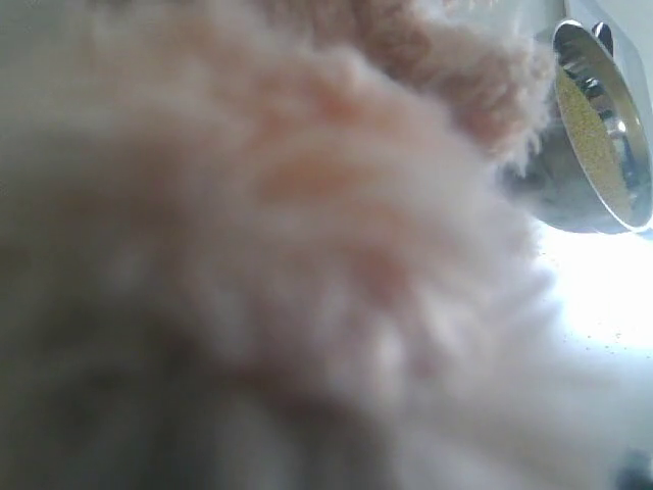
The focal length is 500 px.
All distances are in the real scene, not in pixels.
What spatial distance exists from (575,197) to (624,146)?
4.23 inches

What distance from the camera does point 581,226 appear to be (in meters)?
0.324

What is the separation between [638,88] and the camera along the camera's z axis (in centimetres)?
59.2

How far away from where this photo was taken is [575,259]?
1.228ft

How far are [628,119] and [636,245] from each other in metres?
0.143

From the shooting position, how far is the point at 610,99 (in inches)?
14.90

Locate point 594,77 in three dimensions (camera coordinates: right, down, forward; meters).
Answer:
(0.198, -0.106, 0.372)

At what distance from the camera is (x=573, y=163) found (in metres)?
0.291

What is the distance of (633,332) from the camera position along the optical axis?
410 millimetres

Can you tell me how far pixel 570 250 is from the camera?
37.0cm

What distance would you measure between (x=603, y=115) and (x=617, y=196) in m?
0.067

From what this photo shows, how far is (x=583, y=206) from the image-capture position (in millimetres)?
309

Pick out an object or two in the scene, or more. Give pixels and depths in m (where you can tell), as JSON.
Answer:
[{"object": "metal bowl", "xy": [603, 134], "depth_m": 0.377}, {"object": "teddy bear", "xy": [307, 203]}]

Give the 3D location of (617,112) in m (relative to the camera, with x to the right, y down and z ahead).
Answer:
(0.219, -0.082, 0.379)

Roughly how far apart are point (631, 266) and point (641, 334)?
0.059 metres
